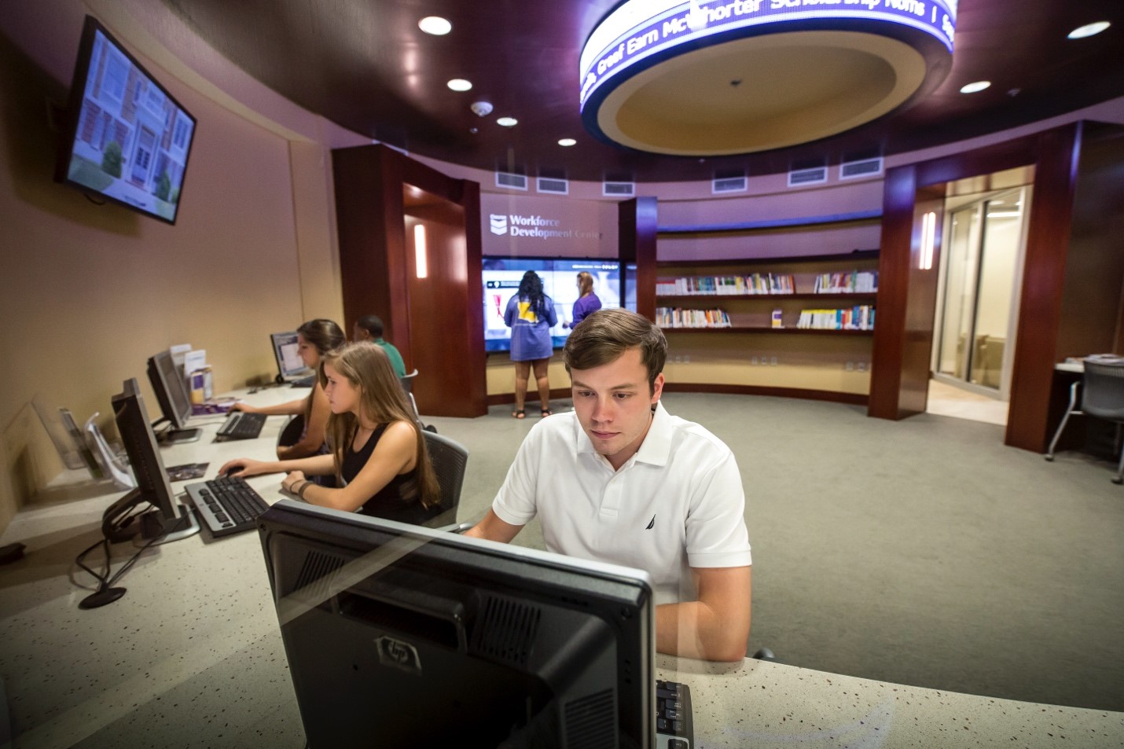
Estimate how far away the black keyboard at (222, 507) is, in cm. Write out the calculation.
Edges: (198, 514), (262, 498)
Physical size ≈ 19.2 cm
Size in pixels = √((262 − 198)² + (514 − 498)²) = 66 px
Focal length ≈ 490 px
Distance = focal length × physical size ÷ size in pixels = 490 × 19.2 ÷ 66 = 142.5 cm
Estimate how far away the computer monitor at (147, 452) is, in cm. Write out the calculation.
Edges: (125, 382), (190, 536)
Physical size ≈ 39.4 cm
Size in pixels = √((190 − 125)² + (536 − 382)²) = 167 px
Distance = focal length × physical size ÷ size in pixels = 490 × 39.4 ÷ 167 = 115.6 cm
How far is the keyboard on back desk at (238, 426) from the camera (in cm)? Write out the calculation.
Edges: (216, 439), (266, 416)
Physical size ≈ 25.2 cm
Size in pixels = √((266 − 216)² + (439 − 416)²) = 55 px
Distance = focal length × physical size ÷ size in pixels = 490 × 25.2 ÷ 55 = 224.5 cm
